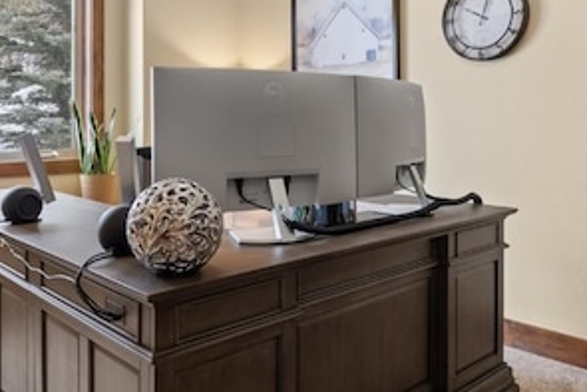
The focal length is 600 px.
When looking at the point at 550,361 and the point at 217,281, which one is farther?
the point at 550,361

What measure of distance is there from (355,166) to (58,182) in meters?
2.67

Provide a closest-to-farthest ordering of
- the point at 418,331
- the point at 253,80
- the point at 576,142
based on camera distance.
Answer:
1. the point at 253,80
2. the point at 418,331
3. the point at 576,142

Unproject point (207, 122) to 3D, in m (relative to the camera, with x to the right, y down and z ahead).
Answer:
(-0.24, -0.21, 1.64)

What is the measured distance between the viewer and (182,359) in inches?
55.0

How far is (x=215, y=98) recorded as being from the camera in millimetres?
1640

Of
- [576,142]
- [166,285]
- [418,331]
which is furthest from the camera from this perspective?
[576,142]

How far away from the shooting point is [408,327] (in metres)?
2.14

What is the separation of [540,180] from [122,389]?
230 cm

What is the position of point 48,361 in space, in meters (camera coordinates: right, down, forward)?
(-0.70, 0.46, 1.76)

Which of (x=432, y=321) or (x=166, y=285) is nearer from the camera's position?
(x=166, y=285)

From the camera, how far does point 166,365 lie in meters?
1.36

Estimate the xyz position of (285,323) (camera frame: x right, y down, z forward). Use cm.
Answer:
(-2, 33, 164)

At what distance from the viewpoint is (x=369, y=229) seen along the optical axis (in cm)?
200

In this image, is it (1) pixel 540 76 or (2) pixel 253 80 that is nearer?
(2) pixel 253 80

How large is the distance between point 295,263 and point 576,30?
2.01 m

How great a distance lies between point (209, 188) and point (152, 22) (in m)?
2.78

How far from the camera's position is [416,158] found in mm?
2295

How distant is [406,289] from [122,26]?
9.92 feet

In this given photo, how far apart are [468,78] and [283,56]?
148 centimetres

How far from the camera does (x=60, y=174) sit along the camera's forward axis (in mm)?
3951

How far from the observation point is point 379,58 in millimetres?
3606

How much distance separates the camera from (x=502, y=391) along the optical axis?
252 centimetres
